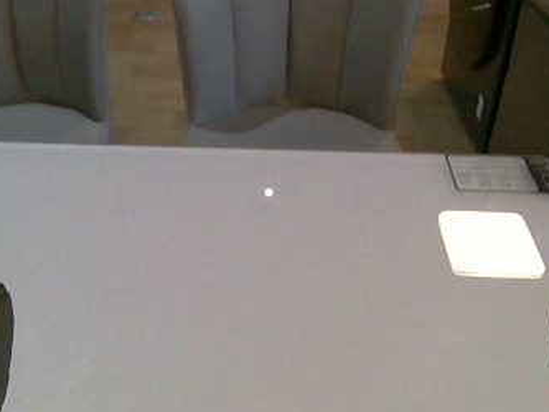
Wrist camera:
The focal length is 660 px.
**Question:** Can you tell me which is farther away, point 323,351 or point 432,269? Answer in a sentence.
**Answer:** Point 432,269 lies farther out.

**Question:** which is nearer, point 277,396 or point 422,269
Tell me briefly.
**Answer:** Going with point 277,396.

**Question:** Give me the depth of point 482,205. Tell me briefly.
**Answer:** 0.751 m.

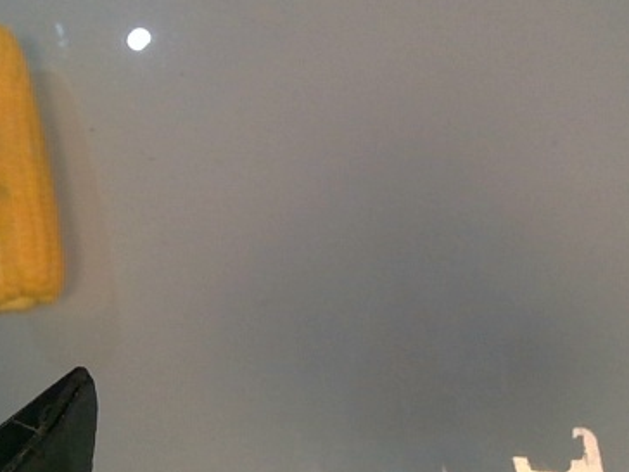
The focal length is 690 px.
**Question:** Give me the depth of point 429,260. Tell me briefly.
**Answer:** 0.346 m.

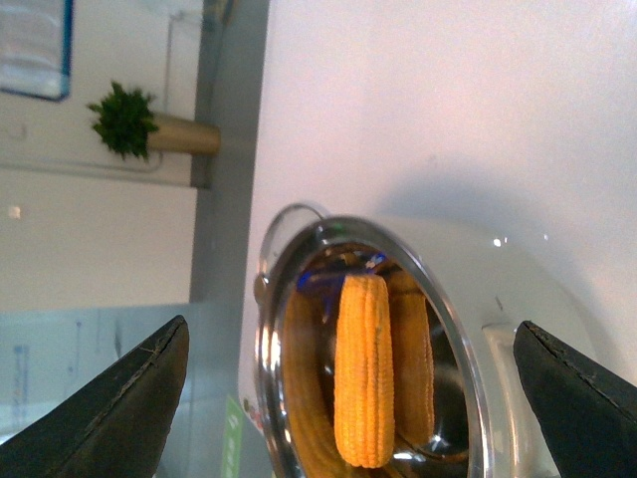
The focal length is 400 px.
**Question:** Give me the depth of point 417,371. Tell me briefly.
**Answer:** 0.328 m.

